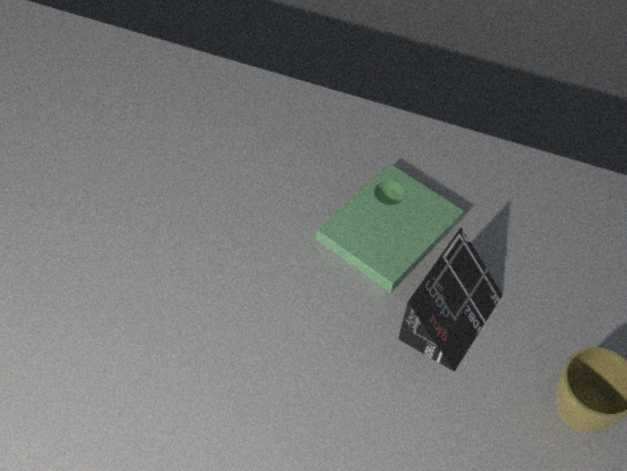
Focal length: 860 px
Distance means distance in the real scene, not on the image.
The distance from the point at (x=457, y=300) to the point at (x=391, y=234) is 87 millimeters.
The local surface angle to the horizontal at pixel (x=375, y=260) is 1°.
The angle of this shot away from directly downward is 37°.
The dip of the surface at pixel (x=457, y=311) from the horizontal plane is 47°.
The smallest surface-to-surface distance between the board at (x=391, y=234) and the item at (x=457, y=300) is 20 millimeters.
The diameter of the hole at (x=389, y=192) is 27 millimeters.
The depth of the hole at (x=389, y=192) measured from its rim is 10 millimeters.
